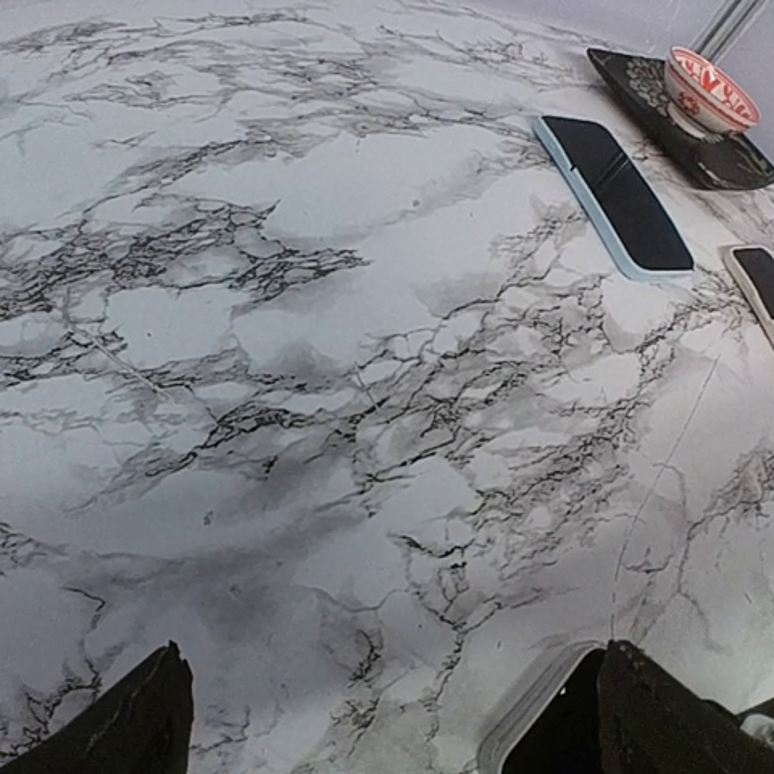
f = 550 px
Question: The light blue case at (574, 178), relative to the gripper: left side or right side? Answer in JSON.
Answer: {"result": "right"}

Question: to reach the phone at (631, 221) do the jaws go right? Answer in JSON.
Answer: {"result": true}

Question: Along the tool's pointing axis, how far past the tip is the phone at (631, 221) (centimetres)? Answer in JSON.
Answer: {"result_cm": 28.6}

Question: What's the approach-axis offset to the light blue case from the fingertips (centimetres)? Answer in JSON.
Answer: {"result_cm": 30.7}

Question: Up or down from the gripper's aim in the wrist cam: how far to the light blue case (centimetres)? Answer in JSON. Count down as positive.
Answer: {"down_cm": -8.3}

